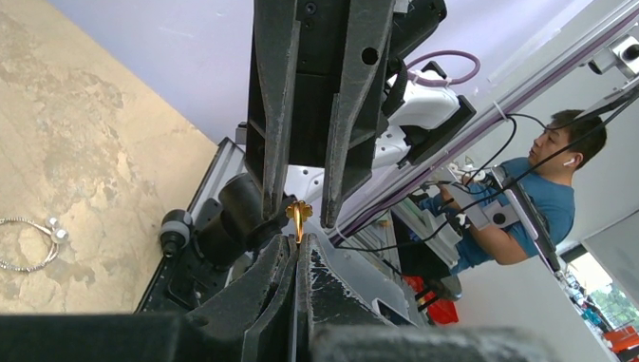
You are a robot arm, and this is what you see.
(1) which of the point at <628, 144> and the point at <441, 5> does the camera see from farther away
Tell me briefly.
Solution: The point at <628, 144> sits farther back.
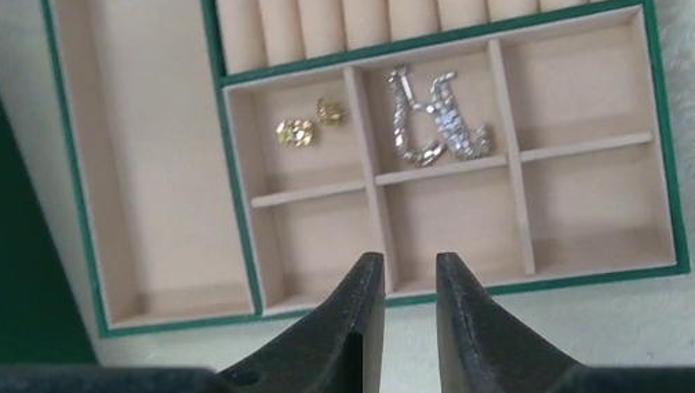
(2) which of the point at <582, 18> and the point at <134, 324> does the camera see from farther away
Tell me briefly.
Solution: The point at <134, 324> sits farther back.
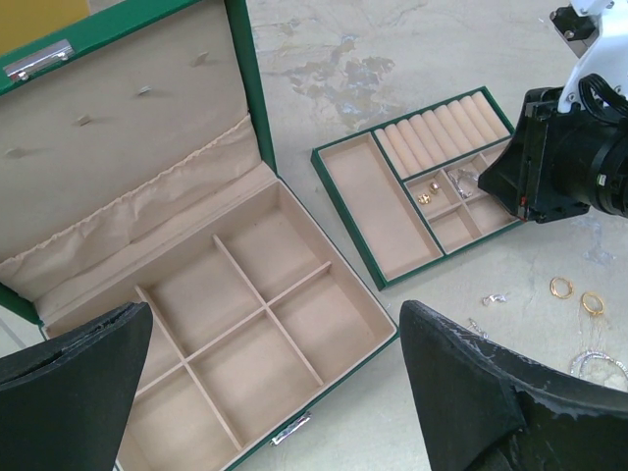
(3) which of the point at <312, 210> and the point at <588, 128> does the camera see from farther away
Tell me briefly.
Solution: The point at <312, 210> sits farther back.
